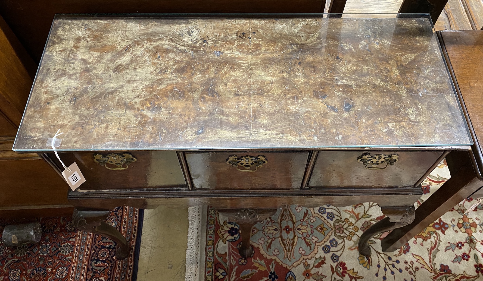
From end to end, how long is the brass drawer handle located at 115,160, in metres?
0.082

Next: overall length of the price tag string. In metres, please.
0.074

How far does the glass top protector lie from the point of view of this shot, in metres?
0.878

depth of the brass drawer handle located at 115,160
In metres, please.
0.849

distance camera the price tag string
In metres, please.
0.793

